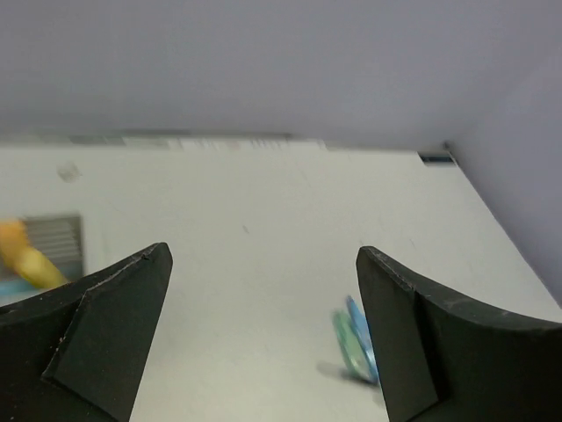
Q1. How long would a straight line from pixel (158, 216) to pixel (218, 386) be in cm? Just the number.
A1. 23.7

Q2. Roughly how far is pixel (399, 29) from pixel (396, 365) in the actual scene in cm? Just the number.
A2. 60.9

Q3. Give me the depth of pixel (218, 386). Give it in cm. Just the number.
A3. 39.4

